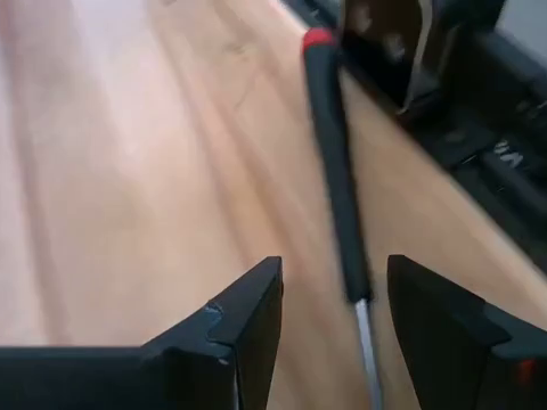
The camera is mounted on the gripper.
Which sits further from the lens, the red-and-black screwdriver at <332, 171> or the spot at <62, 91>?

The spot at <62, 91> is further away.

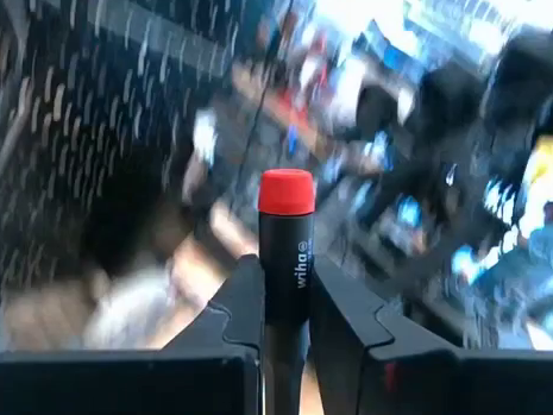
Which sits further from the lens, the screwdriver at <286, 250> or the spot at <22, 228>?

The spot at <22, 228> is further away.

